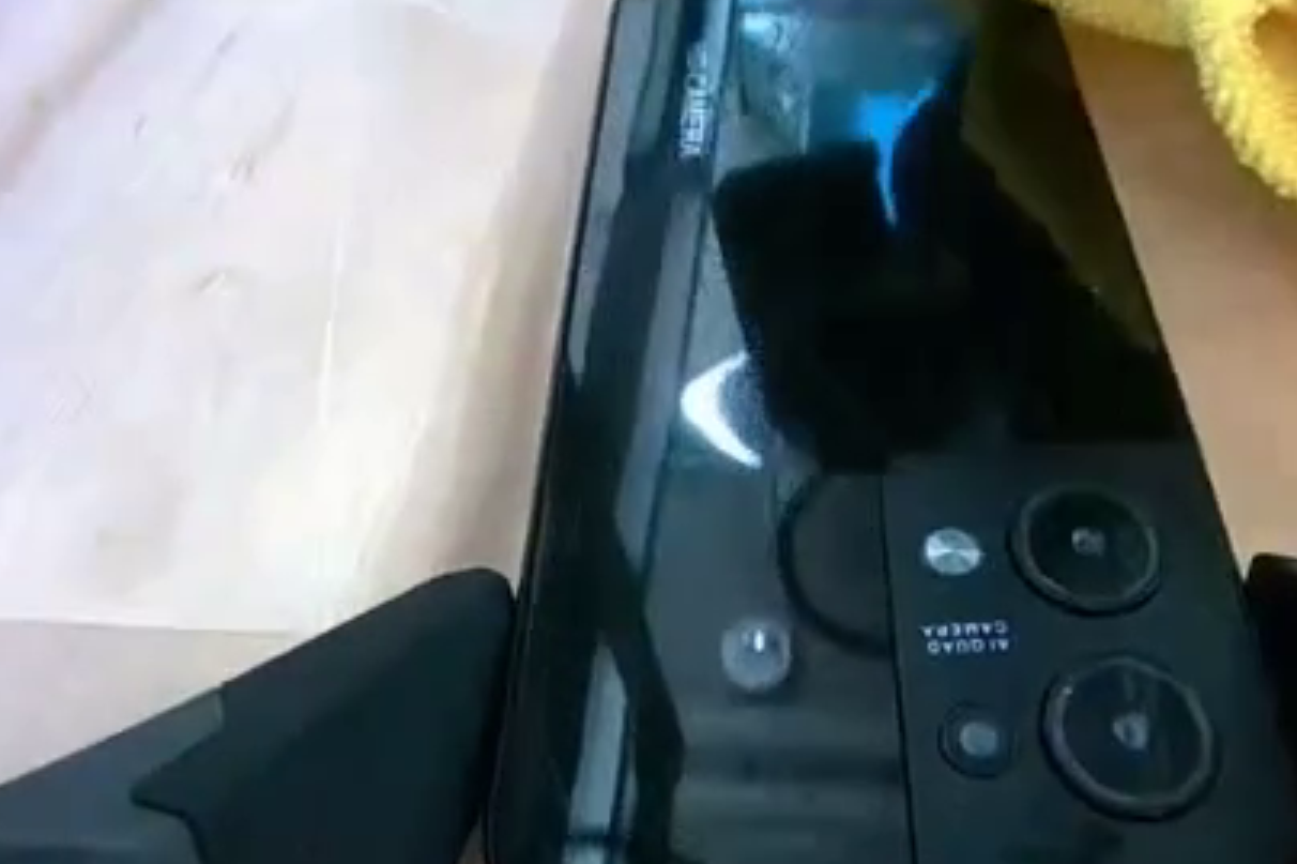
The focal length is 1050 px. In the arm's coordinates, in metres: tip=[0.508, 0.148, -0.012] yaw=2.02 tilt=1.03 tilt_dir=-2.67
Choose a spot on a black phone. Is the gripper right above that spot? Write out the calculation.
Black phone: at (865, 438)
Going straight down, the gripper lands at: (909, 614)
Offset right in the image ~ -0.004 m
Offset up in the image ~ 0.010 m
Image right, in the arm's axes = (cos(yaw), sin(yaw)) = (cos(2.02), sin(2.02)) = (-0.434, 0.901)
Image up, in the arm's axes = (-sin(yaw), cos(yaw)) = (-0.901, -0.434)
Move = offset right * image right + offset up * image up = -0.004 * (-0.434, 0.901) + 0.010 * (-0.901, -0.434) = (-0.007, -0.008) m
Target = tip + move = (0.508, 0.148) + (-0.007, -0.008) = (0.501, 0.140) m
Distance to move = sqrt((-0.007)**2 + (-0.008)**2) = 0.011 m
Lined up (within 0.02 m)? 0.011 < 0.02, so yes
